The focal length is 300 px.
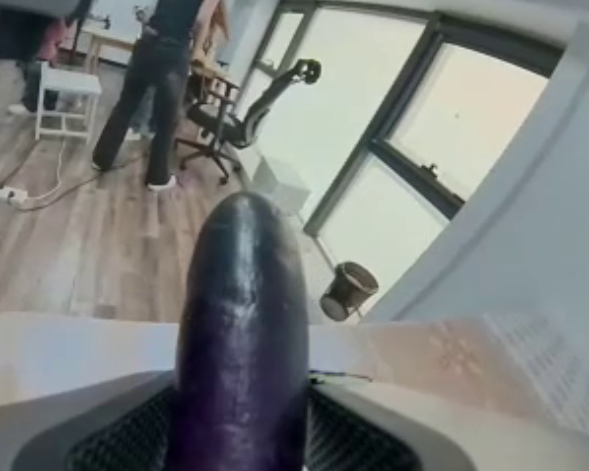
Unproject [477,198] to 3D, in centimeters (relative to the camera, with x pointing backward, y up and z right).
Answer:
(-106.9, 13.6, 70.3)

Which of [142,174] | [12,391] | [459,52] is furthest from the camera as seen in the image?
[142,174]

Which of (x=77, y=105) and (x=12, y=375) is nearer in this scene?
(x=12, y=375)

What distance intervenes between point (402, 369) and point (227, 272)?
11.00 inches

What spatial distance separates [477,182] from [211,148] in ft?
6.72

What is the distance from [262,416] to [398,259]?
173.5 cm

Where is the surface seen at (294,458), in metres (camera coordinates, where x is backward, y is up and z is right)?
(-0.081, -0.069, 0.002)

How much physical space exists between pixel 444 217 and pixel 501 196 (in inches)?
19.22

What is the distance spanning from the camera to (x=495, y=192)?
101.7cm

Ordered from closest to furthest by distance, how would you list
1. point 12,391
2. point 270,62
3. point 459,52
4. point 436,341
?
point 12,391
point 436,341
point 459,52
point 270,62

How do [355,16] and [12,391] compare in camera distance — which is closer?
[12,391]

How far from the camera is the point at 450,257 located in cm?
114.0

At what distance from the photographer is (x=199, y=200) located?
209.6cm

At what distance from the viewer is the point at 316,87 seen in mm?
2552

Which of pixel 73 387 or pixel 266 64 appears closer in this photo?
pixel 73 387

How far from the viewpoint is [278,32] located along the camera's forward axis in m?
3.29

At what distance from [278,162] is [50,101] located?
2.09 m

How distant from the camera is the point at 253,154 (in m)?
3.08

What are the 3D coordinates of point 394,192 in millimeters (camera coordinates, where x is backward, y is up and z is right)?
(-1785, 258, 614)

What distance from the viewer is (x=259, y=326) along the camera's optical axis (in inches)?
3.75

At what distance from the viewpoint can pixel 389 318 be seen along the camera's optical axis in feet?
4.36

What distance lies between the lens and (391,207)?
1798 millimetres

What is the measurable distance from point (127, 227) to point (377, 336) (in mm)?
1558
